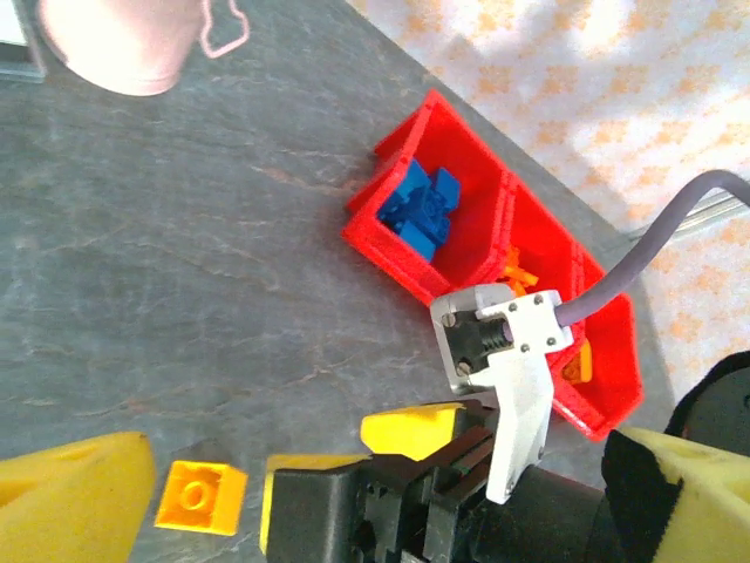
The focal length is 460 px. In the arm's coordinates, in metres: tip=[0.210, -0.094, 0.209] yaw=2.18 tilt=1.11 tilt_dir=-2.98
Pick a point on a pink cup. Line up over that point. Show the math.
Pink cup: pixel (129, 46)
Where the gripper would land: (118, 498)
Error right in the picture ≈ -0.064 m, ignoring height (the point only appears right of the landing spot because of the viewpoint)
Error up in the picture ≈ 0.253 m
Picture right, in the arm's axes = (cos(yaw), sin(yaw)) = (cos(2.18), sin(2.18)) = (-0.572, 0.820)
Picture up, in the arm's axes = (-sin(yaw), cos(yaw)) = (-0.820, -0.572)
Move = error right * picture right + error up * picture up = -0.064 * (-0.572, 0.820) + 0.253 * (-0.820, -0.572) = (-0.171, -0.197) m
New position = tip + move = (0.210, -0.094) + (-0.171, -0.197) = (0.039, -0.291) m
Length of the move = sqrt((-0.171)^2 + (-0.197)^2) = 0.261 m
Lined up before the move (within 0.02 m)? 0.261 >= 0.02, so no
